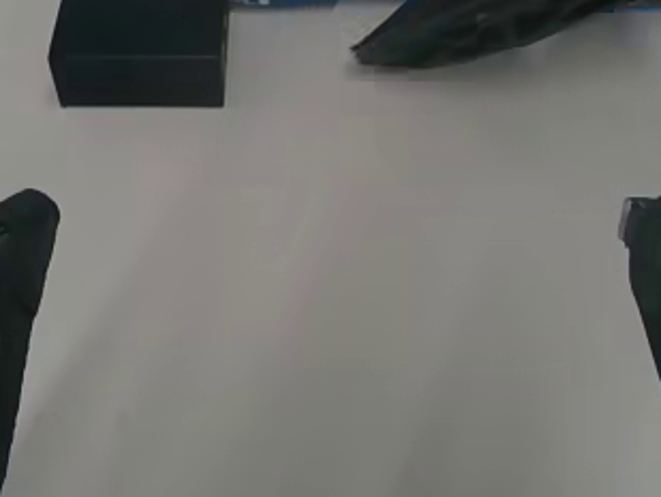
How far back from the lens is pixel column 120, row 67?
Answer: 203 millimetres
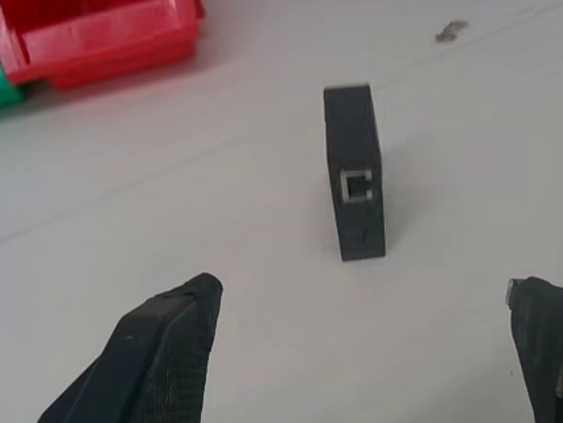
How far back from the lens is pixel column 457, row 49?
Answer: 296 millimetres
